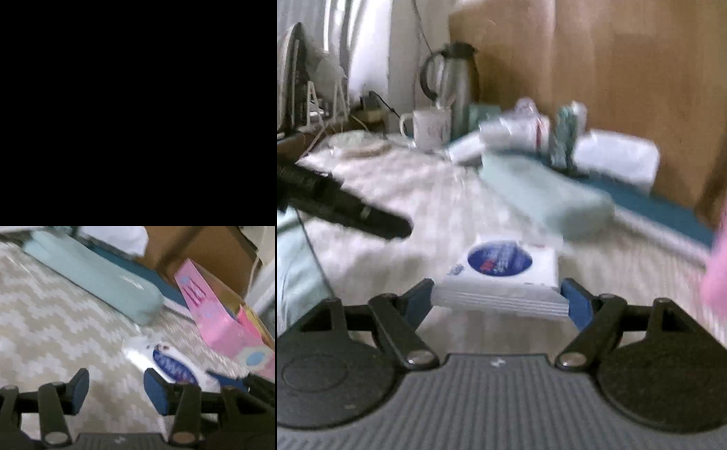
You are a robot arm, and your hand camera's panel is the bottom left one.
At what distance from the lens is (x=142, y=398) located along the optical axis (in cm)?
20.0

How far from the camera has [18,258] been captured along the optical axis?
8.89 inches

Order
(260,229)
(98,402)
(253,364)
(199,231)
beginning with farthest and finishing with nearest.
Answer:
(260,229), (199,231), (253,364), (98,402)

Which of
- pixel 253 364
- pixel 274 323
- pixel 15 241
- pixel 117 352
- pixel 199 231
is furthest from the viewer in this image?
pixel 274 323

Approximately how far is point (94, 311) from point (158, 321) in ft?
0.374

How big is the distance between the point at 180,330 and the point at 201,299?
0.128m

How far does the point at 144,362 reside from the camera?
0.721 feet

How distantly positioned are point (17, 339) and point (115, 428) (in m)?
0.107

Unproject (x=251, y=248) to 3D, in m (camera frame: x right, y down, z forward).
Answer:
(0.397, -0.293, 0.615)

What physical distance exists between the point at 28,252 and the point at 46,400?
239 millimetres

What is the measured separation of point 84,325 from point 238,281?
64.7cm

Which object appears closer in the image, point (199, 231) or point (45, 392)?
point (45, 392)

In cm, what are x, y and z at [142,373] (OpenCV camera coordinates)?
(0.5, 3.7, 22.3)

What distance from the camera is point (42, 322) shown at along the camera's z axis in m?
0.186

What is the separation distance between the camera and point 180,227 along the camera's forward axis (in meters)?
0.541

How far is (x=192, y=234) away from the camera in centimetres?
55.0

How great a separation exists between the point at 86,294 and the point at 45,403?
204mm

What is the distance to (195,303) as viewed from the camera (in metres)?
0.451

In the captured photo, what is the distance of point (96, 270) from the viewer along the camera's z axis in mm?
245

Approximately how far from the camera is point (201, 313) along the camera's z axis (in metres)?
0.424

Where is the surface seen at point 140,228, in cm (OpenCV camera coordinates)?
(1.1, -25.0, 44.9)

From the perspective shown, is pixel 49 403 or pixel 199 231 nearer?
pixel 49 403

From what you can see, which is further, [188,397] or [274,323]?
[274,323]
